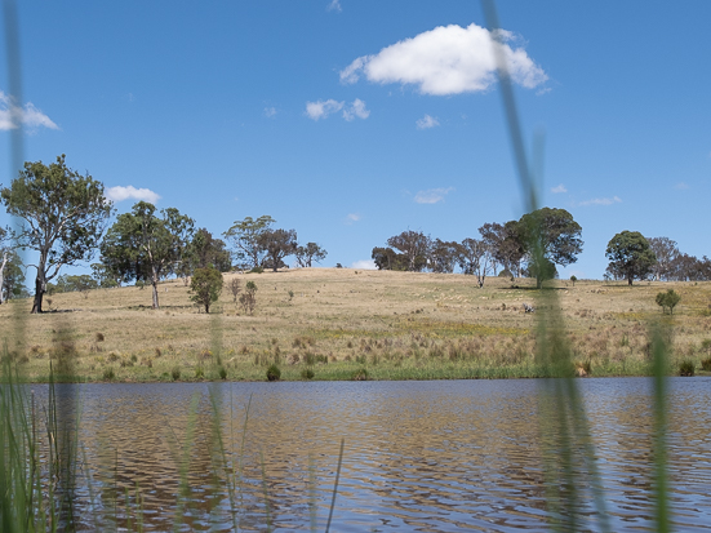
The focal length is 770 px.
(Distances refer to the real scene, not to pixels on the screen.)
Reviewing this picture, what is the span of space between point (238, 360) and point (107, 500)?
71.8 feet

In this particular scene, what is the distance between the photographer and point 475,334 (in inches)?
1400

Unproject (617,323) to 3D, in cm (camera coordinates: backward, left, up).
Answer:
(-4095, -1381, -302)

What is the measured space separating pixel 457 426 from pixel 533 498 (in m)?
5.00

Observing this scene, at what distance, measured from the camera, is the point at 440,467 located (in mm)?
7300

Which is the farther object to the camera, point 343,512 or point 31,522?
point 343,512

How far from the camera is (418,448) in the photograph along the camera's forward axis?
8.63 metres

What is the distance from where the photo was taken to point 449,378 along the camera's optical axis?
75.0 feet

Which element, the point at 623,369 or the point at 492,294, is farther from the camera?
the point at 492,294

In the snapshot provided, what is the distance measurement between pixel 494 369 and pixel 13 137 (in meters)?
23.5

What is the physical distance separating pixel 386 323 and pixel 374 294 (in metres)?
24.0

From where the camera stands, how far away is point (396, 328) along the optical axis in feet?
127

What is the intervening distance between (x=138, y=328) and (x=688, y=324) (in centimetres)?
2794

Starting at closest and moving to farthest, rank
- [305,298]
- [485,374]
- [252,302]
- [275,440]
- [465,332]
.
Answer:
[275,440] < [485,374] < [465,332] < [252,302] < [305,298]

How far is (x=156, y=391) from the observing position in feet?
62.4

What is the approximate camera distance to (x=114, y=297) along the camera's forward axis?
67931 millimetres

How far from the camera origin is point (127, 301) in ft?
207

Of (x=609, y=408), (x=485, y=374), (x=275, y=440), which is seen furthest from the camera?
(x=485, y=374)

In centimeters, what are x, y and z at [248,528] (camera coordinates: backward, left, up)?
(-493, 69, -169)

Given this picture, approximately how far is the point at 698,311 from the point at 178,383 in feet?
124

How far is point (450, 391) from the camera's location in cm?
1768

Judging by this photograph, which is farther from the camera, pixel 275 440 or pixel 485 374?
pixel 485 374

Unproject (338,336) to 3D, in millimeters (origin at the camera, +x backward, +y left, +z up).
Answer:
(-35651, 795, -3256)
